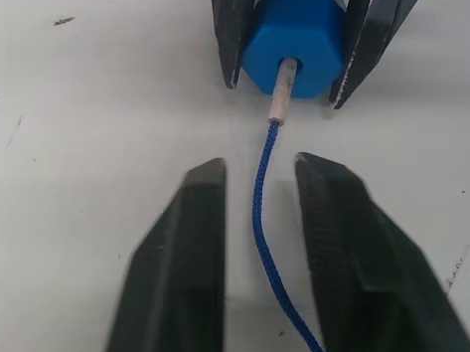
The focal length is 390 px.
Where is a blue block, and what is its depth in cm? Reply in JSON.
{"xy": [298, 19], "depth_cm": 10.5}
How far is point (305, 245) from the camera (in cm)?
9.1
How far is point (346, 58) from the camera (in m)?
0.108
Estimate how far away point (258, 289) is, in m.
0.092
